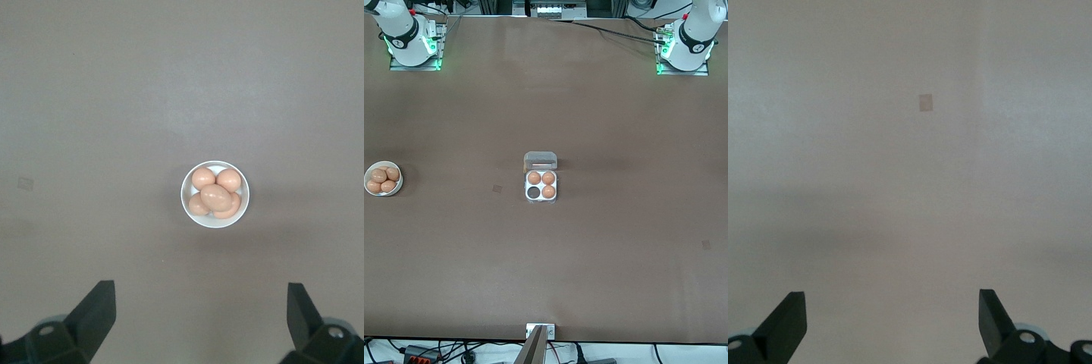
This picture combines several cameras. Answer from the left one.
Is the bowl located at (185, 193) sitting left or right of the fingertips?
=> left
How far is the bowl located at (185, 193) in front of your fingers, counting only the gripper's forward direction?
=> roughly 0.364 meters
